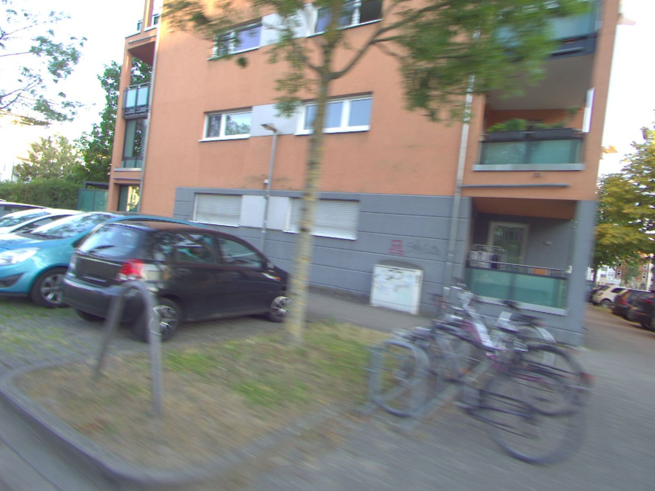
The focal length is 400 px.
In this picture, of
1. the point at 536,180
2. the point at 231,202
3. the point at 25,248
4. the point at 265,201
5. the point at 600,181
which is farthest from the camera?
the point at 231,202

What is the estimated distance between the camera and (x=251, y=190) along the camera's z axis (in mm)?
13084

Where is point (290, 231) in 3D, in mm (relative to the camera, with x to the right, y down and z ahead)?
(-1092, -387, 12004)

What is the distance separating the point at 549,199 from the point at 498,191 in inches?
41.1

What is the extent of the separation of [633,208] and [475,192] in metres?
17.9

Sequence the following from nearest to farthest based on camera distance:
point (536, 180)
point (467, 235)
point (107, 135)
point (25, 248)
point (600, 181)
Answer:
point (25, 248) < point (600, 181) < point (536, 180) < point (467, 235) < point (107, 135)

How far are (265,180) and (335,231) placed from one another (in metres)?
3.03

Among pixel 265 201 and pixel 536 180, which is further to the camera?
pixel 265 201

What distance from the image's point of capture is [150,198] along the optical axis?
643 inches

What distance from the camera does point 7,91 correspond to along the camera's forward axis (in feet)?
38.5

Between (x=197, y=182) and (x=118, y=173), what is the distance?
5348 mm

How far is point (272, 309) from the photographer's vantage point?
716 cm

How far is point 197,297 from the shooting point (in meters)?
5.63

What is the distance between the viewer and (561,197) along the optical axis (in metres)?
7.94

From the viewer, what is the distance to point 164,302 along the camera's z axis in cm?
521

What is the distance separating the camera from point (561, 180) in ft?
26.2

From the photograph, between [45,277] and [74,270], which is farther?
[45,277]

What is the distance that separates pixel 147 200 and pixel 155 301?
12.6 metres

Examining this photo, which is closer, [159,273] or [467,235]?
[159,273]

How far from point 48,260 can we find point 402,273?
6.73m

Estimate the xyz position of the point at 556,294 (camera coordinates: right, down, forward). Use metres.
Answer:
(4.74, 0.98, 8.12)

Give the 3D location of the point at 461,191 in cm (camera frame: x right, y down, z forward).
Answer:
(308, -119, 912)

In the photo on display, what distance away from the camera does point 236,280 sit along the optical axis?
6.17 meters
